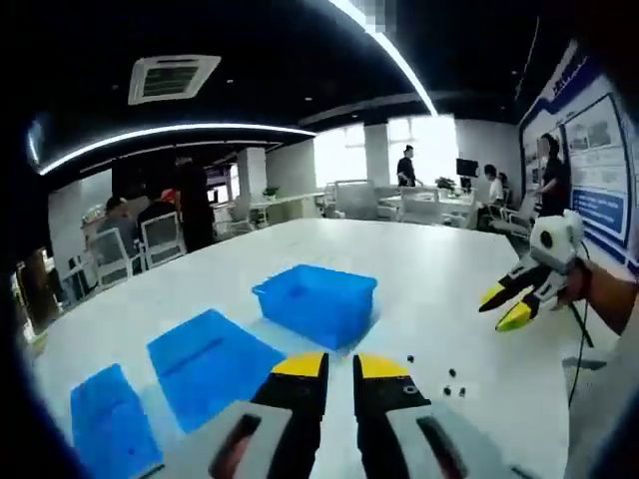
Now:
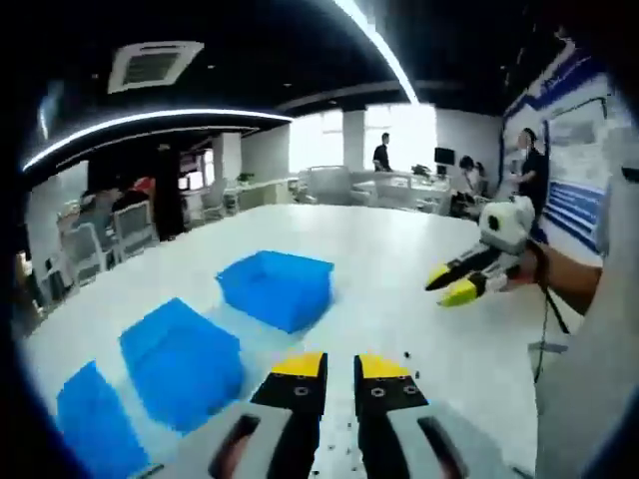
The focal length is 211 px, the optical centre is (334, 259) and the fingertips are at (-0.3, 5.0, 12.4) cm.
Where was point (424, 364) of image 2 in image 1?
[471, 382]
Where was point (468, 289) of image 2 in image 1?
[524, 313]
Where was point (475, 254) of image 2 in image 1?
[526, 272]
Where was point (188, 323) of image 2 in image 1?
[226, 335]
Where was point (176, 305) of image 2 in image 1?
[212, 316]
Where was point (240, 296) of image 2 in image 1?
[279, 310]
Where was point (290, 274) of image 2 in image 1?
[331, 290]
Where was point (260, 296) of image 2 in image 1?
[300, 311]
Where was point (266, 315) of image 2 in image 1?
[308, 331]
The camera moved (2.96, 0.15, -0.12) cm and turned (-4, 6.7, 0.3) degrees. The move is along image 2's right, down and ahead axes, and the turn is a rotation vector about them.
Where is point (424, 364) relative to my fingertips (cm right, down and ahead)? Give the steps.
Same point in image 1: (471, 382)
Lens distortion: too large to triangulate
Depth ≈ 20.3 cm
Right of the camera ≈ 10.4 cm
Down from the camera ≈ 12.0 cm
From the fingertips = (right, down, depth) - fingertips = (10.4, 12.0, 20.3) - (-0.3, 5.0, 12.4) = (10.7, 7.0, 7.9) cm
Would closing now pinch that exact spot? no
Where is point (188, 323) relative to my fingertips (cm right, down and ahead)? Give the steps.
Same point in image 1: (226, 335)
Lens distortion: too large to triangulate
Depth ≈ 24.7 cm
Right of the camera ≈ -21.7 cm
Down from the camera ≈ 9.6 cm
From the fingertips = (right, down, depth) - fingertips = (-21.7, 9.6, 24.7) - (-0.3, 5.0, 12.4) = (-21.4, 4.6, 12.3) cm
Would closing now pinch that exact spot? no
